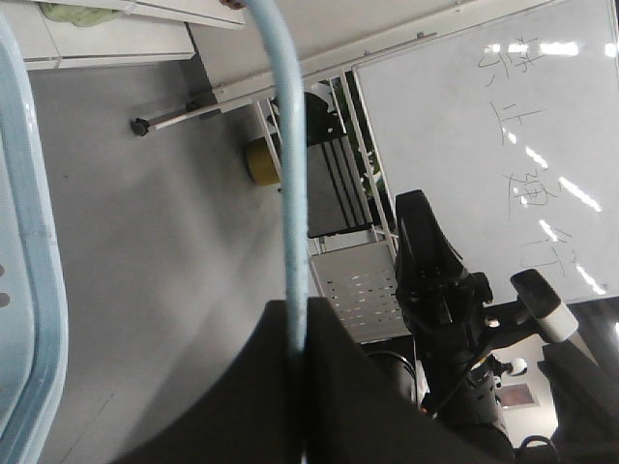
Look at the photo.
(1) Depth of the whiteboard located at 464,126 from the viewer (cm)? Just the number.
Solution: 178
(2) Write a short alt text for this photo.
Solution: A distorted wide-angle view of a room with a whiteboard, a metal rack and black robotic equipment, seen past a light blue edge.
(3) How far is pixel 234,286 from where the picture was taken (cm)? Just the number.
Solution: 224
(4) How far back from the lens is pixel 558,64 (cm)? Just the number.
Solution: 165
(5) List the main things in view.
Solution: light blue rim, whiteboard, metal rack, black robotic equipment, grey floor
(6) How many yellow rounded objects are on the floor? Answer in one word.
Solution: One
